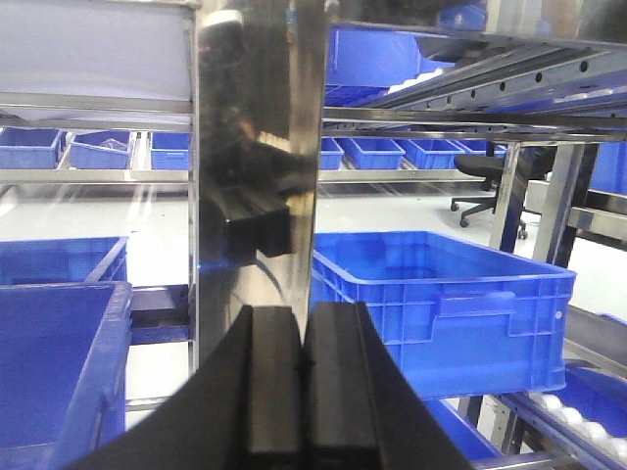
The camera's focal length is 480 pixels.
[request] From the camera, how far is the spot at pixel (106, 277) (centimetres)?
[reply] approx. 60.6 centimetres
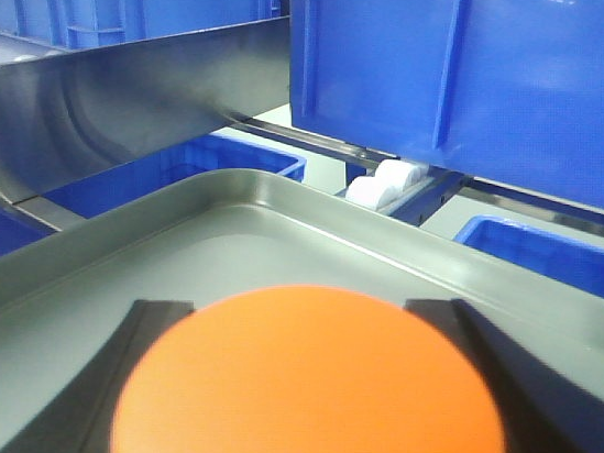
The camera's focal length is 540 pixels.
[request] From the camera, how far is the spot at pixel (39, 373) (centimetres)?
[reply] approx. 17.9 centimetres
